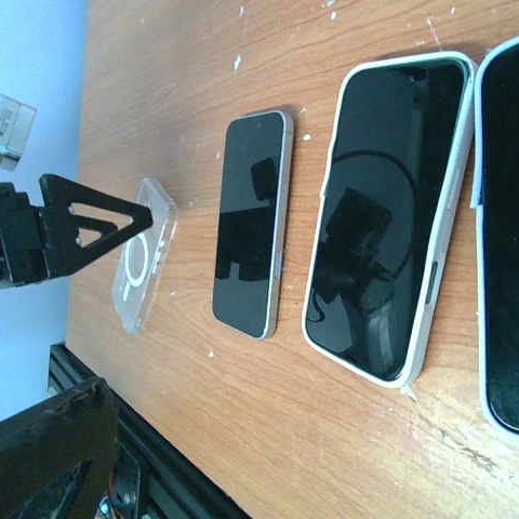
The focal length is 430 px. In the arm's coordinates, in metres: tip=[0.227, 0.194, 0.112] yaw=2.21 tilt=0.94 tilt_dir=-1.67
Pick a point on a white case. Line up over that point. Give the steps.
White case: at (442, 224)
Where the gripper would land: (500, 357)
Error right in the picture ≈ -0.021 m
Error up in the picture ≈ 0.053 m
Picture right, in the arm's axes = (cos(yaw), sin(yaw)) = (cos(2.21), sin(2.21)) = (-0.597, 0.803)
Picture up, in the arm's axes = (-sin(yaw), cos(yaw)) = (-0.803, -0.597)
Move = error right × picture right + error up × picture up = -0.021 × (-0.597, 0.803) + 0.053 × (-0.803, -0.597) = (-0.030, -0.049) m
New position = tip + move = (0.227, 0.194) + (-0.030, -0.049) = (0.197, 0.145) m
Distance to move = √((-0.030)² + (-0.049)²) = 0.057 m
Lined up already (within 0.02 m)? 0.057 ≥ 0.02, so no
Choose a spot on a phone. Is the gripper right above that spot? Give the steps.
Phone: at (257, 137)
Where the gripper would land: (500, 357)
Error right in the picture ≈ -0.151 m
Error up in the picture ≈ 0.129 m
Picture right, in the arm's axes = (cos(yaw), sin(yaw)) = (cos(2.21), sin(2.21)) = (-0.597, 0.803)
Picture up, in the arm's axes = (-sin(yaw), cos(yaw)) = (-0.803, -0.597)
Move = error right × picture right + error up × picture up = -0.151 × (-0.597, 0.803) + 0.129 × (-0.803, -0.597) = (-0.013, -0.198) m
New position = tip + move = (0.227, 0.194) + (-0.013, -0.198) = (0.214, -0.004) m
Distance to move = √((-0.013)² + (-0.198)²) = 0.198 m
Lined up (within 0.02 m)? 0.198 ≥ 0.02, so no
